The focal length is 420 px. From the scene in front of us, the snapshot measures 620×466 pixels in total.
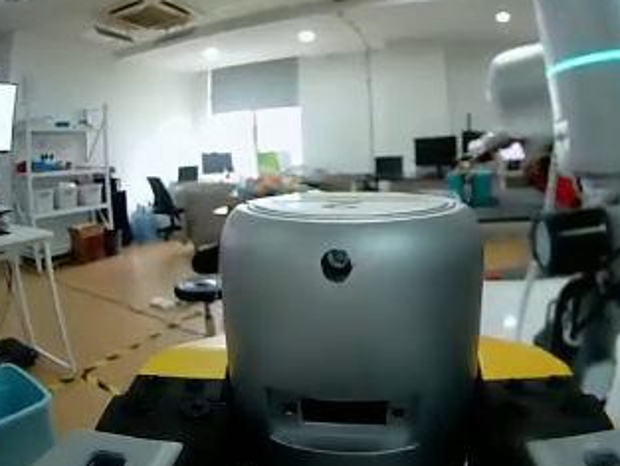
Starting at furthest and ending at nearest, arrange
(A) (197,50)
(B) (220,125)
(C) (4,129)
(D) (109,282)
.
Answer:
(B) (220,125) → (A) (197,50) → (D) (109,282) → (C) (4,129)

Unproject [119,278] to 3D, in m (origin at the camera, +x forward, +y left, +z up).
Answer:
(3.549, 1.730, -0.467)

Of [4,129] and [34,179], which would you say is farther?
[34,179]

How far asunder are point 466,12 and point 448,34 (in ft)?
2.115

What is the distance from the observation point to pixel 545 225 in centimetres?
24.6

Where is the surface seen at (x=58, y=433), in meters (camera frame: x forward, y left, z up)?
(1.357, 1.041, -0.862)

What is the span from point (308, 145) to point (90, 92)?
9.531 feet

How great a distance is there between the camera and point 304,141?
515.0 centimetres

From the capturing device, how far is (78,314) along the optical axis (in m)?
2.654

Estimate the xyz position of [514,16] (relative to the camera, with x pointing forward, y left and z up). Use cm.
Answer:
(372.8, -220.6, 230.7)

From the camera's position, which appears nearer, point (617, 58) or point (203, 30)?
point (617, 58)

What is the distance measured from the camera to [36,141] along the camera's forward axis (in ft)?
13.100

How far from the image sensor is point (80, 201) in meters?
4.313

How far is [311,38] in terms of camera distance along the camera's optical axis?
467.0 centimetres

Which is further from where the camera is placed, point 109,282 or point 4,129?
point 109,282

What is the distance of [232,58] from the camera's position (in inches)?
203.04

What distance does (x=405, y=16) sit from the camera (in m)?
3.956

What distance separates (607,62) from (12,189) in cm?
505.7

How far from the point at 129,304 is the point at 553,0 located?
3.206 meters

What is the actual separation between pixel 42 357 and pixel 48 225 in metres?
2.647

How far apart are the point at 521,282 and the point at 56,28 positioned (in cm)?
500.8

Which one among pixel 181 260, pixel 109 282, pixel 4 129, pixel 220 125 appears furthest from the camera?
pixel 220 125

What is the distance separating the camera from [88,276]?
11.594ft
